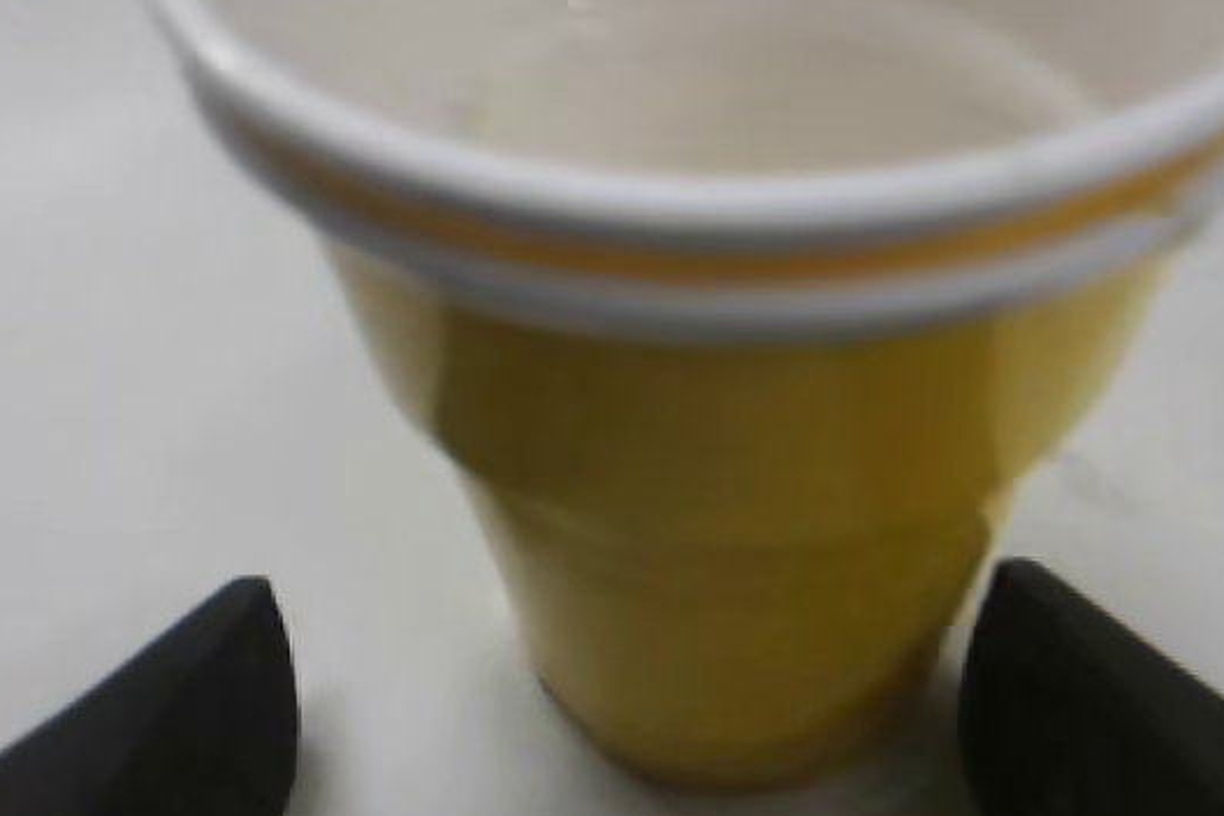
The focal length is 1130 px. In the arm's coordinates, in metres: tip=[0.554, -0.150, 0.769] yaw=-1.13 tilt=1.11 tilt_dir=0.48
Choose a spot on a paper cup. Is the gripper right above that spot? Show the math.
Paper cup: pixel (712, 385)
Going straight down, the gripper lands at: (637, 684)
Error right in the picture ≈ 0.008 m
Error up in the picture ≈ -0.018 m (as if seen from straight overhead; perspective puts the point's pixel above the landing spot)
Picture right, in the arm's axes = (cos(yaw), sin(yaw)) = (cos(-1.13), sin(-1.13)) = (0.427, -0.904)
Picture up, in the arm's axes = (-sin(yaw), cos(yaw)) = (0.904, 0.427)
Move = error right × picture right + error up × picture up = 0.008 × (0.427, -0.904) + (-0.018) × (0.904, 0.427) = (-0.013, -0.015) m
New position = tip + move = (0.554, -0.150) + (-0.013, -0.015) = (0.541, -0.165) m
Length of the move = √((-0.013)² + (-0.015)²) = 0.01985 m
Lined up (within 0.02 m)? 0.01985 < 0.02, so yes
